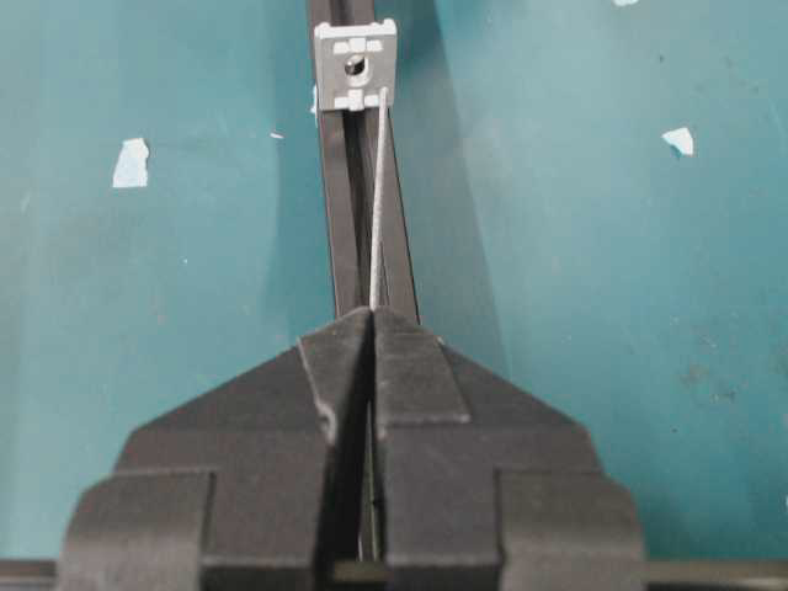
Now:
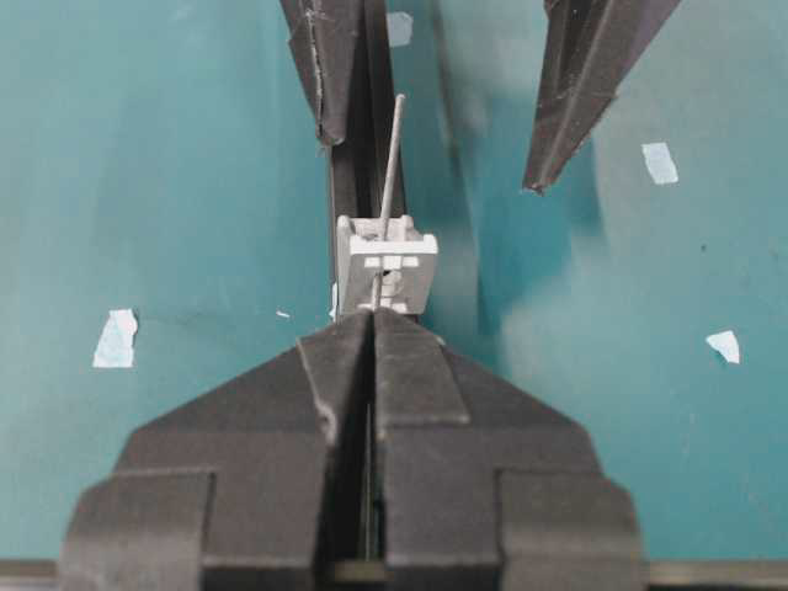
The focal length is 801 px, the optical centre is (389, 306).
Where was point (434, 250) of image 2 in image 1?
[393, 31]
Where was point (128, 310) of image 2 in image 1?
[140, 140]
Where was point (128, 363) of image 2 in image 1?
[143, 183]
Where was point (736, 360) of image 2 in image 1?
[690, 153]
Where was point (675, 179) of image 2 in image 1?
[635, 1]
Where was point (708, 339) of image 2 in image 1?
[664, 135]
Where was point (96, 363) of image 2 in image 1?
[115, 185]
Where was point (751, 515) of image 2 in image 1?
[701, 278]
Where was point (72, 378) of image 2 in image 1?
[94, 197]
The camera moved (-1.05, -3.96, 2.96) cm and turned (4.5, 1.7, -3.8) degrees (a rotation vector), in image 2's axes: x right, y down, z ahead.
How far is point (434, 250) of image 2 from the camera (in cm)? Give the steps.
Match in image 1: (393, 31)
Lens distortion: small
Without the rotation = (393, 31) rotated by (-4.5, -1.7, 3.8) degrees = (385, 100)
Shift in y = 100 - 250 = -150 px
Pixels from centre = 100 - 306 = -206 px
Depth = (focal length × move down - pixels from centre × move ahead) / shift = (801 × (-3.96) - (-206) × 2.96) / (-150) = (-3171.96 - (-609.76)) / (-150) = -2562.2 / (-150) = 17.1 cm
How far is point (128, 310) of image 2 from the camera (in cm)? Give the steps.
Match in image 1: (140, 140)
Lens distortion: small
Without the rotation = (140, 140) rotated by (-4.5, -1.7, 3.8) degrees = (127, 187)
Shift in y = 187 - 310 = -123 px
Pixels from centre = 187 - 306 = -119 px
Depth = (focal length × move down - pixels from centre × move ahead) / shift = (801 × (-3.96) - (-119) × 2.96) / (-123) = (-3171.96 - (-352.24)) / (-123) = -2819.72 / (-123) = 22.9 cm
